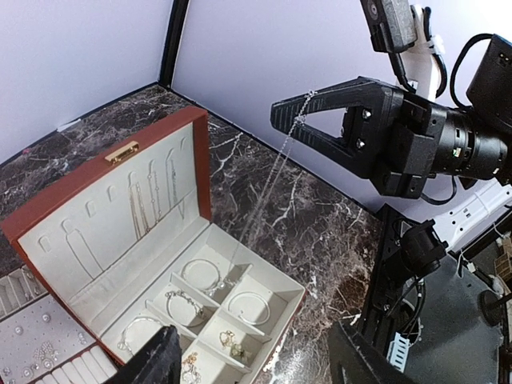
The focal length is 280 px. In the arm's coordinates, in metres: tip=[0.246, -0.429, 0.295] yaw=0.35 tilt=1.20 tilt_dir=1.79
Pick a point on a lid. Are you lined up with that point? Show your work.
Lid: at (107, 218)
Where the gripper would land if lowered straight down: (183, 381)
Gap right in the image ≈ -0.104 m
Gap up in the image ≈ 0.122 m
Image right, in the arm's axes = (cos(yaw), sin(yaw)) = (cos(0.35), sin(0.35)) = (0.939, 0.343)
Image up, in the arm's axes = (-sin(yaw), cos(yaw)) = (-0.343, 0.939)
Move = gap right * image right + gap up * image up = -0.104 * (0.939, 0.343) + 0.122 * (-0.343, 0.939) = (-0.140, 0.079) m
New position = tip + move = (0.246, -0.429) + (-0.140, 0.079) = (0.106, -0.350) m
Length of the move = sqrt((-0.140)^2 + 0.079^2) = 0.161 m
Lined up (within 0.02 m)? 0.161 >= 0.02, so no
